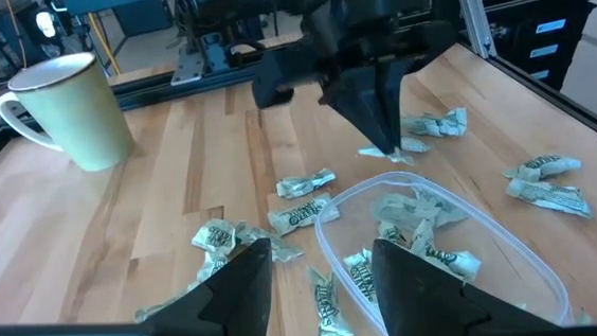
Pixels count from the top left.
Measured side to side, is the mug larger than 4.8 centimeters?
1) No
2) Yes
2
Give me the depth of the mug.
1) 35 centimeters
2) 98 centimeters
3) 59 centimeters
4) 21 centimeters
1
